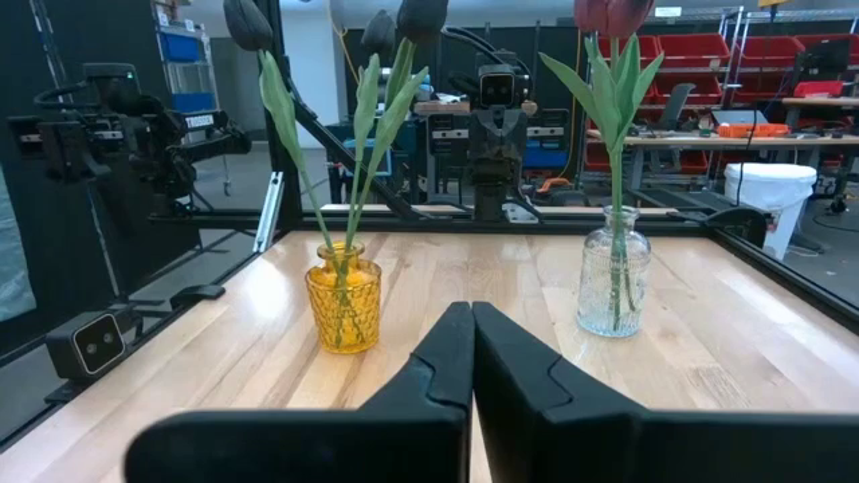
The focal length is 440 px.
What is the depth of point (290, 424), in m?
0.034
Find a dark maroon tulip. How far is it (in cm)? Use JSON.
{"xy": [607, 19], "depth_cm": 36.5}
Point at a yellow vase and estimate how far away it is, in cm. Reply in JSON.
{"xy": [344, 282], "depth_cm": 40.2}
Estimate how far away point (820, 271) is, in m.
2.530
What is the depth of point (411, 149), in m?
2.710
